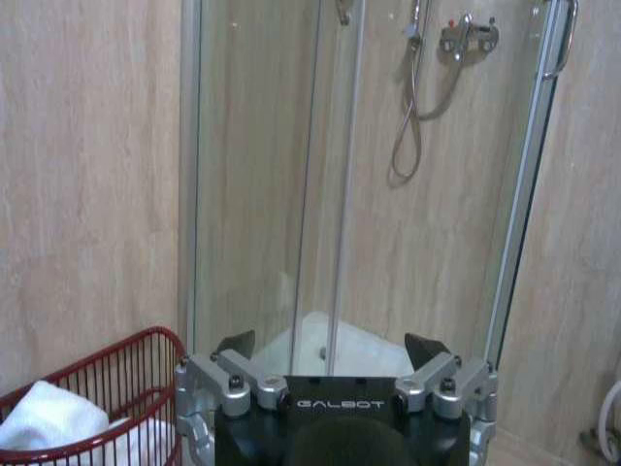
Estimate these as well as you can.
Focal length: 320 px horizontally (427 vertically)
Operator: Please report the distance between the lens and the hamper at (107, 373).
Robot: It's roughly 31.6 in from the lens.
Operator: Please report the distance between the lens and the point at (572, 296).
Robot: It's roughly 46.0 in from the lens.
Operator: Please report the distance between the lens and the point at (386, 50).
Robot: It's roughly 55.7 in from the lens.
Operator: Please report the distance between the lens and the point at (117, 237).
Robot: It's roughly 30.7 in from the lens.
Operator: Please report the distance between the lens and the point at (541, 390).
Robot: It's roughly 48.2 in from the lens.
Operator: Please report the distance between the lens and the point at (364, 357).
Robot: It's roughly 54.9 in from the lens.
